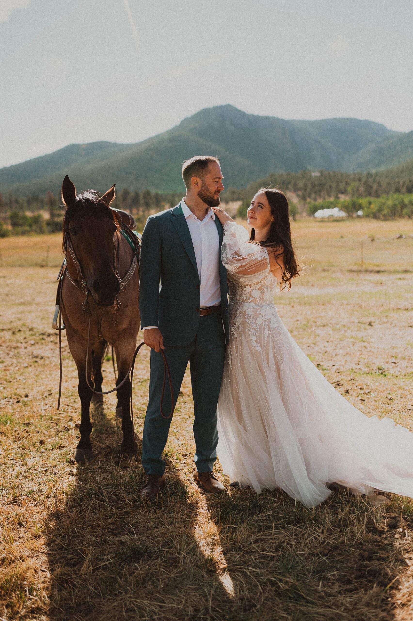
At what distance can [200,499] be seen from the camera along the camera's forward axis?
3.22 meters

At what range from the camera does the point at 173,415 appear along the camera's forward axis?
16.2ft

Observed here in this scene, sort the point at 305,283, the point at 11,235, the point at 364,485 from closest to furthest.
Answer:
the point at 364,485 → the point at 305,283 → the point at 11,235

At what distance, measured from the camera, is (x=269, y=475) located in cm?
320

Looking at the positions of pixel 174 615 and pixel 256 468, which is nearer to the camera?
pixel 174 615

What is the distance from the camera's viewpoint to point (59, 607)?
87.7 inches

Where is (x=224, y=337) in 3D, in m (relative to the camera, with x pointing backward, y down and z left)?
(-3.35, 0.22, -0.15)

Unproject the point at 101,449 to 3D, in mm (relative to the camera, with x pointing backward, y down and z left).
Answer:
(-4188, 1422, 1073)

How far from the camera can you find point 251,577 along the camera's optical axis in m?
2.34

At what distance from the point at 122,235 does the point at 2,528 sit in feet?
9.34

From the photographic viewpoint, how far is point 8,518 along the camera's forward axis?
3.05 meters

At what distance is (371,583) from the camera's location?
7.48ft

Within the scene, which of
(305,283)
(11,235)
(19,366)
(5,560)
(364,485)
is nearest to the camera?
(5,560)

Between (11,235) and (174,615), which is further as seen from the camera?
(11,235)

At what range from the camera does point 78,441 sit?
4.27 metres

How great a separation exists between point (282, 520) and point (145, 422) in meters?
1.24

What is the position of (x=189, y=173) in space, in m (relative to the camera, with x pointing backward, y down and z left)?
(-3.04, -1.02, 0.13)

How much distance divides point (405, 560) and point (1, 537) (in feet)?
8.63

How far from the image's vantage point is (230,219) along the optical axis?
3.29m

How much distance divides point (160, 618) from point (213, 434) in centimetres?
141

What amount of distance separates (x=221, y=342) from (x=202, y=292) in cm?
45

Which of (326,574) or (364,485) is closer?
(326,574)

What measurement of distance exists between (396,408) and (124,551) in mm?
3465
